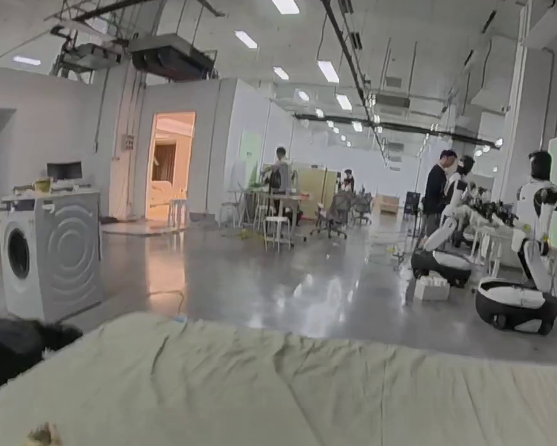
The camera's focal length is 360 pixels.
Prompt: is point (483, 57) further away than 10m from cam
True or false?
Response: false

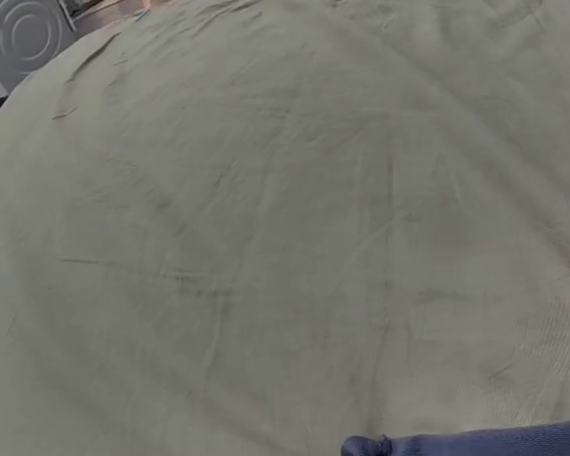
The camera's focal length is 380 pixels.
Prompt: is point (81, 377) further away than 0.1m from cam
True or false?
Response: true

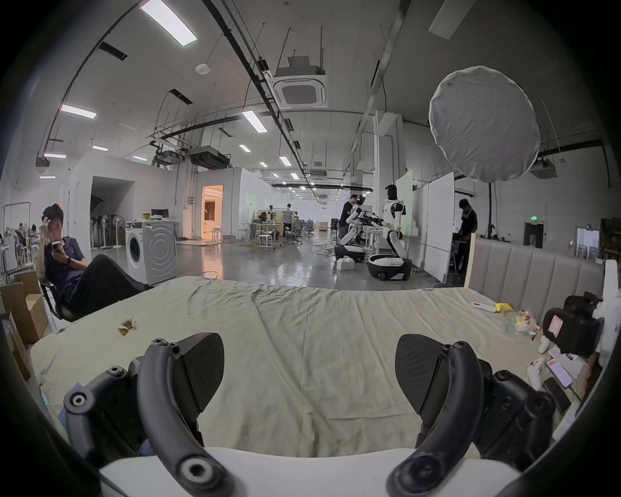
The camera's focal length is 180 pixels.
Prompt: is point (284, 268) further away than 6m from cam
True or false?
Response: false

